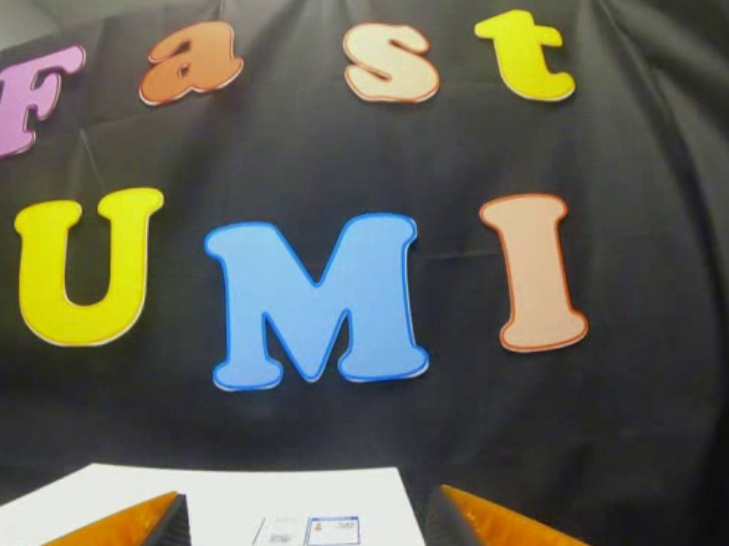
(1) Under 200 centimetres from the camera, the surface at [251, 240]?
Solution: yes
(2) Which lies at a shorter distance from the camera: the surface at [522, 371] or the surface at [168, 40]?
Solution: the surface at [522, 371]
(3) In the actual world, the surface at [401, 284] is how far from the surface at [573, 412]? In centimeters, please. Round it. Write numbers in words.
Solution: thirty-seven centimetres
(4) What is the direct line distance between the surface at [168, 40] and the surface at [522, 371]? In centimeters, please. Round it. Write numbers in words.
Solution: one hundred one centimetres
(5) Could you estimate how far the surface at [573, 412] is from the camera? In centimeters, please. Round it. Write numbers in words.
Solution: sixty-nine centimetres
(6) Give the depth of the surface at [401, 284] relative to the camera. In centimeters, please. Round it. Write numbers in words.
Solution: seventy-four centimetres
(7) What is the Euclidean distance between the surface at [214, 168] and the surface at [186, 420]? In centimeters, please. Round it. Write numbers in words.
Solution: forty-nine centimetres
